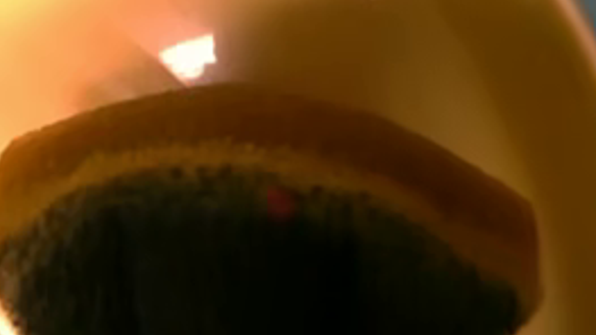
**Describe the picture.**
A blurry close-up shows a rounded brown object with a dark, rough front, against a yellowish background with a bright patch of light.

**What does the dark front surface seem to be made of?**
Rough, fuzzy fibres

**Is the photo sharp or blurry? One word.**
Blurry

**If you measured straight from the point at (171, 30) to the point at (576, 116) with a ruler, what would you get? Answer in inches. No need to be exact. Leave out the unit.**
2

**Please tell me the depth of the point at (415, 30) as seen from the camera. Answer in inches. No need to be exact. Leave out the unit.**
3

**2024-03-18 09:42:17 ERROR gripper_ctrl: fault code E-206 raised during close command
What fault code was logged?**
The logged fault code was E-206.

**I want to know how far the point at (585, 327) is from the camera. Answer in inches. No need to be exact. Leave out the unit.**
3

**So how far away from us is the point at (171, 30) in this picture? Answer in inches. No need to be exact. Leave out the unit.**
3

